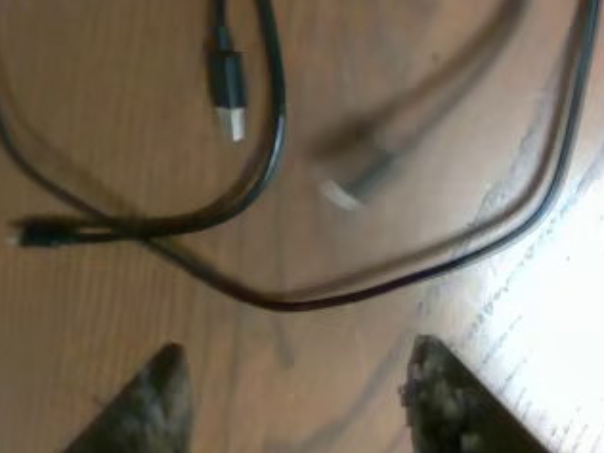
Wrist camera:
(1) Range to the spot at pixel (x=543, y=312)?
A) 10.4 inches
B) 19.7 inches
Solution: A)
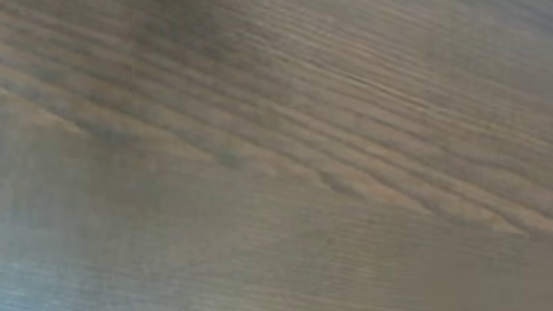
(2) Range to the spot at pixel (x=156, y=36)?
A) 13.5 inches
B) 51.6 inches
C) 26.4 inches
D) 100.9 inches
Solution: A)
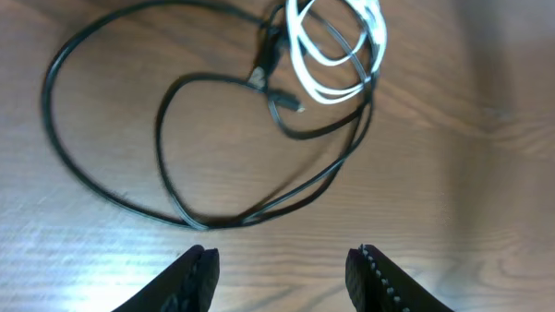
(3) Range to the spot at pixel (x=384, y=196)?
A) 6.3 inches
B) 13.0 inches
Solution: B)
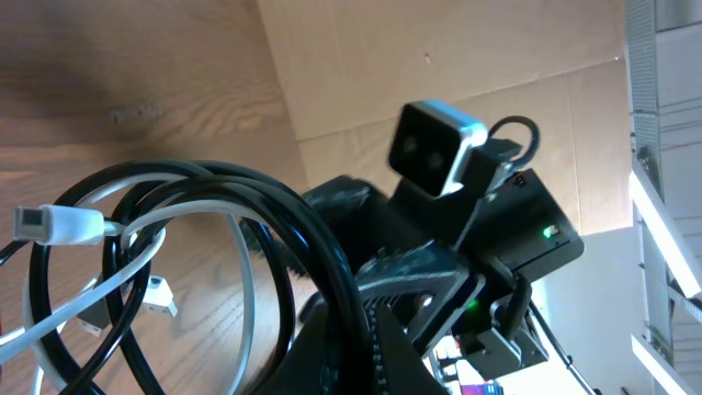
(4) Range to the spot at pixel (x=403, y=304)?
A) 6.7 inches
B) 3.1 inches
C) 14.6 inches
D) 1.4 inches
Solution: A)
